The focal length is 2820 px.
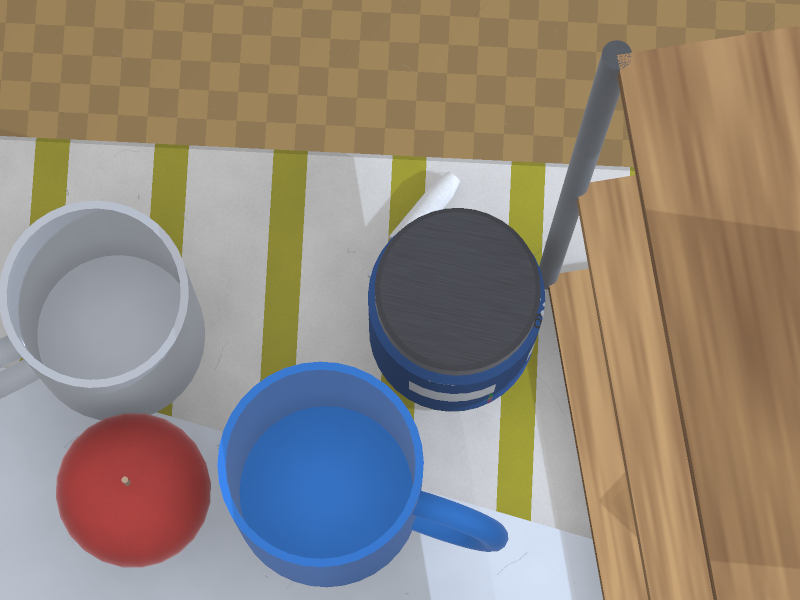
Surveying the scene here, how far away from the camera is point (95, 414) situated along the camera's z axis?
1.12 meters

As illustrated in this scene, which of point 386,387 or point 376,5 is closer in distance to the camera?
point 386,387

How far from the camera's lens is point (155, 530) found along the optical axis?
1083 millimetres

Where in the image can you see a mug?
(334,477)

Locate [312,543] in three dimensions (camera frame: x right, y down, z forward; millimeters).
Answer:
(-35, 97, 1128)

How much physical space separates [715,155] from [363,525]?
0.37 metres

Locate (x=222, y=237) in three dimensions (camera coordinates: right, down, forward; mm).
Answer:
(-73, -26, 1154)

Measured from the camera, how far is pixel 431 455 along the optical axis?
3.737 feet

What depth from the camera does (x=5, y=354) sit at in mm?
1059

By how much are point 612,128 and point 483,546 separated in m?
1.07

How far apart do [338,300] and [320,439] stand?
5.8 centimetres

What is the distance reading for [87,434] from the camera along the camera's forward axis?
1096 millimetres

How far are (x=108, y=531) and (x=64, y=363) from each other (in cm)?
8.9

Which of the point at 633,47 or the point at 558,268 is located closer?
the point at 558,268

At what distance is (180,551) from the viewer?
1105 millimetres

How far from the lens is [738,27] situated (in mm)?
2137

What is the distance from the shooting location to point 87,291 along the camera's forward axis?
1145mm
